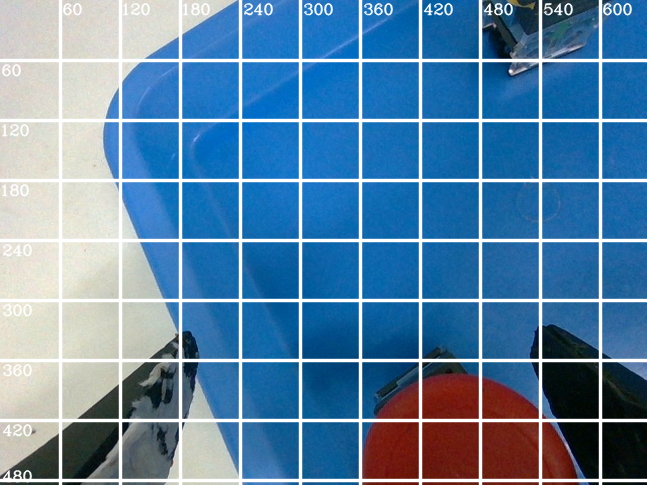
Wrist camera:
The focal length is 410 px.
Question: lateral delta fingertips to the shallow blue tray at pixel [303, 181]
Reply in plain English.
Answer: The off-center distance of the shallow blue tray at pixel [303, 181] from the gripper centerline is 20mm left.

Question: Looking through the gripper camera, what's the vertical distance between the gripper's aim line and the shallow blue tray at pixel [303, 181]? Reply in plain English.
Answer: Relative to where the jaws point in the wrist view, the shallow blue tray at pixel [303, 181] is 11mm up.

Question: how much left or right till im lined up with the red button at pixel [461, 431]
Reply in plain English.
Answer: Seen from the wrist camera, the red button at pixel [461, 431] is offset from the fingertips by 13mm right.

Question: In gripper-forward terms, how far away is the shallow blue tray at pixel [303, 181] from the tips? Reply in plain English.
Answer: The axial distance from the jaws to the shallow blue tray at pixel [303, 181] is 84mm.

